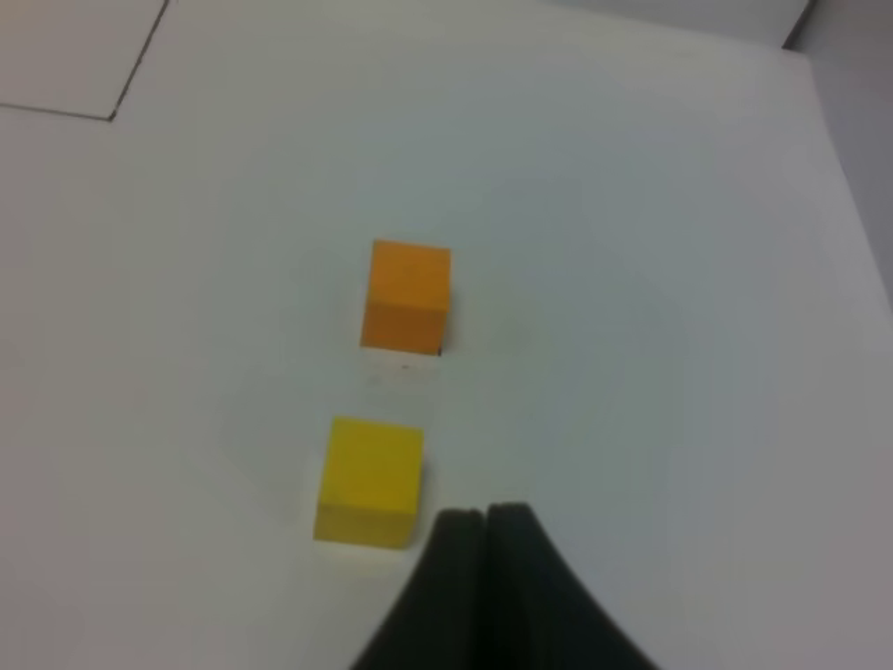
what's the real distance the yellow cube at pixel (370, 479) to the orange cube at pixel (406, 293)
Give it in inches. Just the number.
4.0
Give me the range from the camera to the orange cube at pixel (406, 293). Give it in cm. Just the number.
41.7
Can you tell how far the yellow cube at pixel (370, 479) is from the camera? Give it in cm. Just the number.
35.8
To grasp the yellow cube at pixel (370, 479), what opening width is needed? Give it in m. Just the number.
0.042
